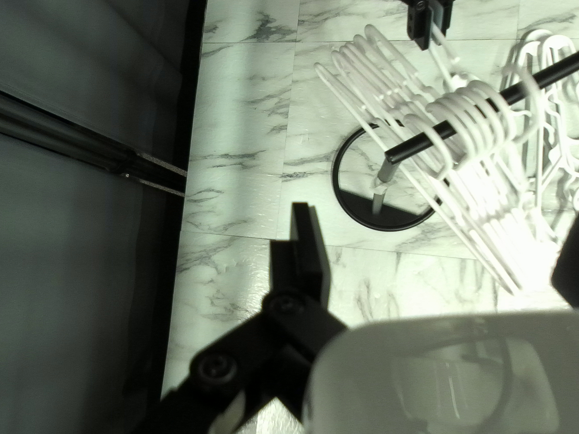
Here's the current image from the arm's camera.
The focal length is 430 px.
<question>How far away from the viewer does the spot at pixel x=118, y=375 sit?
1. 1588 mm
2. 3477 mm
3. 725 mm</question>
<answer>3. 725 mm</answer>
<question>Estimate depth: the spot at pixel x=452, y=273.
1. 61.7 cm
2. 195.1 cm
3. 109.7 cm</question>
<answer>1. 61.7 cm</answer>
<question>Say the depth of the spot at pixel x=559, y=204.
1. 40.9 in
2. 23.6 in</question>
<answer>2. 23.6 in</answer>
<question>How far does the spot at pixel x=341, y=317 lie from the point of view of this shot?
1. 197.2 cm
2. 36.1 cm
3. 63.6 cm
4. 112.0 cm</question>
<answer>3. 63.6 cm</answer>
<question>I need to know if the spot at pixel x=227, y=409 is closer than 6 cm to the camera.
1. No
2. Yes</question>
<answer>1. No</answer>
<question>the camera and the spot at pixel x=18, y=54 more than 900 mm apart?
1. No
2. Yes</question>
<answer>1. No</answer>
